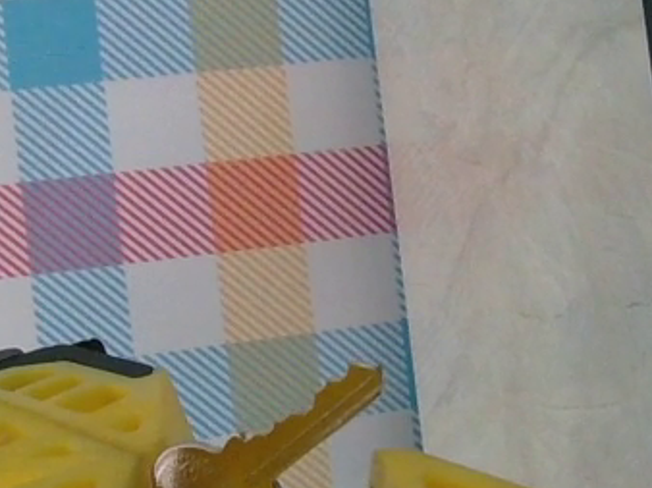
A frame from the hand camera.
Input: The surface at [78, 355] and the surface at [647, 465]: which of them is farther from the lens?
Output: the surface at [647, 465]
Input: Please report the distance between the lens and the surface at [251, 70].
Output: roughly 72.5 cm
Input: If I'm looking through this camera, how far away is the surface at [438, 10]?
Output: roughly 53.4 cm
Input: What distance is the surface at [128, 305] from the camera at?
Output: roughly 70.7 cm
Input: Give me the direct distance from the surface at [328, 242] to the surface at [78, 355].
Output: roughly 59.7 cm
Input: Estimate the distance that separates the surface at [26, 130] and the surface at [251, 70].
Output: roughly 22.2 cm
Input: I'd like the distance from the camera to the surface at [26, 130].
Output: roughly 68.2 cm
Input: So how far is the surface at [647, 465] from the surface at [128, 305]?
Output: roughly 47.7 cm
